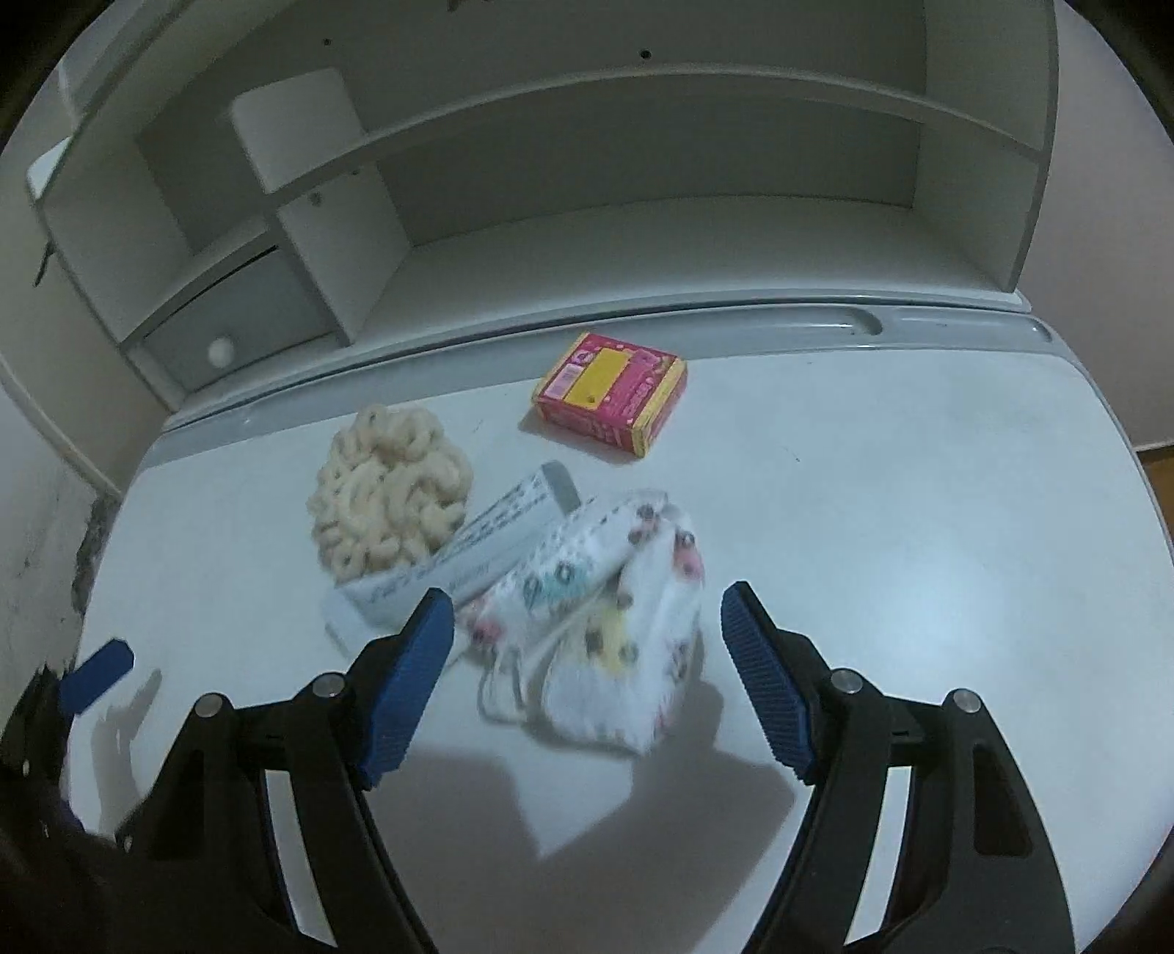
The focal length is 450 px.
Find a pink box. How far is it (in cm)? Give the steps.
Position in the image: (610, 395)
Edges: (554, 367), (670, 412)
Apparent span = √((670 − 554)² + (412 − 367)²) = 124 px
True span ≈ 5.2 cm
Distance from the camera = focal length × true span ÷ apparent span = 450 × 5.2 ÷ 124 = 18.9 cm
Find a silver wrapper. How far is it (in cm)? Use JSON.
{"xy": [478, 550], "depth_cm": 15.4}
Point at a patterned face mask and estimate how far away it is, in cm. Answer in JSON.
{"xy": [623, 624], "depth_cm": 11.9}
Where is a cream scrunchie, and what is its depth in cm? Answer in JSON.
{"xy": [389, 499], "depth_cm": 15.7}
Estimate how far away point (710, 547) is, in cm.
15.0
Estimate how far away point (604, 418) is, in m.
0.17
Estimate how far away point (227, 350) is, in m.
0.26
